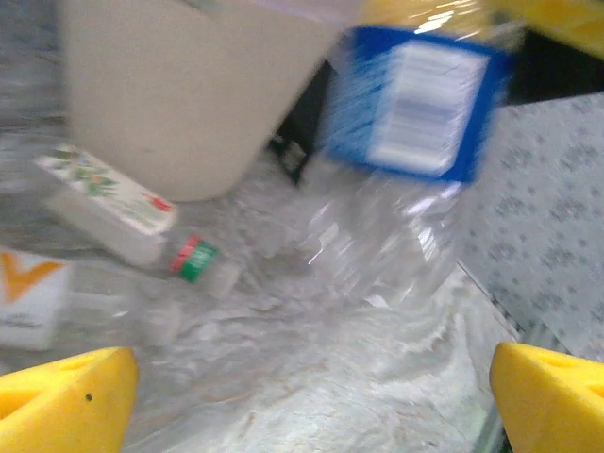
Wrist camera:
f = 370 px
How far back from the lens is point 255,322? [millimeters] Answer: Roughly 392 mm.
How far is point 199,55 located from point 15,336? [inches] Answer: About 9.1 in, straight-line.
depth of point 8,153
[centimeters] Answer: It's roughly 36.5 cm from the lens.
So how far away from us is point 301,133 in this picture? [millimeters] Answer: 526 mm.
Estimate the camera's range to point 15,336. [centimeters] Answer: Its depth is about 23.7 cm.
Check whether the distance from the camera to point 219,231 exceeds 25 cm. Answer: Yep.
